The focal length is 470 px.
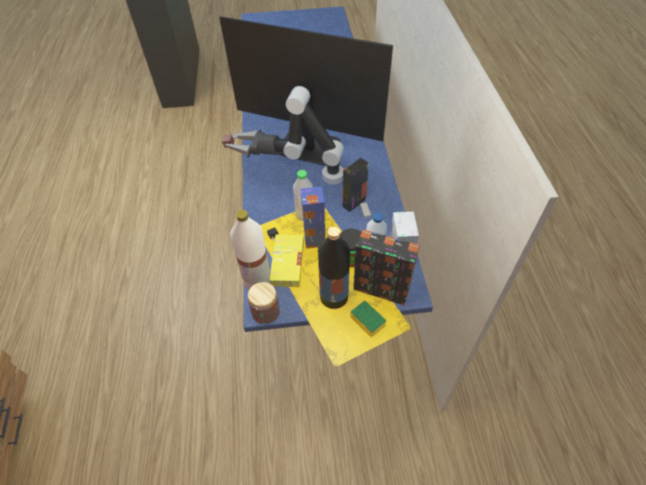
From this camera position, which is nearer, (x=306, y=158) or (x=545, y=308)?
(x=306, y=158)

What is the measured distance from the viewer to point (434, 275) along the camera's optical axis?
2.04 meters

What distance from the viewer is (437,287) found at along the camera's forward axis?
2.01m

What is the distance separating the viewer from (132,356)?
235.6 cm

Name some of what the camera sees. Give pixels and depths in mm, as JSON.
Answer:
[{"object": "bottle", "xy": [333, 270], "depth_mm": 1254}, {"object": "box", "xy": [384, 266], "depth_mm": 1302}, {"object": "jar", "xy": [263, 303], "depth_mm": 1307}, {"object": "monitor", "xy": [315, 65], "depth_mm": 1580}]

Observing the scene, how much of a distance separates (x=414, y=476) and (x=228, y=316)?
3.862 feet

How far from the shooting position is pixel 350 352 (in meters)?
1.32

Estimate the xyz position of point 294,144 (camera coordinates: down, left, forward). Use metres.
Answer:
(-0.342, 0.100, 1.640)

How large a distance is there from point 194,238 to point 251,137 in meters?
1.24

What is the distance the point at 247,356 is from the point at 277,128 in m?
1.12

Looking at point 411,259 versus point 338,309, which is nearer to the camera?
point 411,259

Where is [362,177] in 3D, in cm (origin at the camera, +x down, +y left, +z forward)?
(-21.8, -13.4, 157.9)

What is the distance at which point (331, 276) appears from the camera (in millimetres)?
1279

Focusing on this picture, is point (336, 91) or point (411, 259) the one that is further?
point (336, 91)

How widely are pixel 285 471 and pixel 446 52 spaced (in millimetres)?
1774

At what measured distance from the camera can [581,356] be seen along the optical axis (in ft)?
7.56

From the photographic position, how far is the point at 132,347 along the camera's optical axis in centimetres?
238.3

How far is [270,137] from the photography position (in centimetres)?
168.0
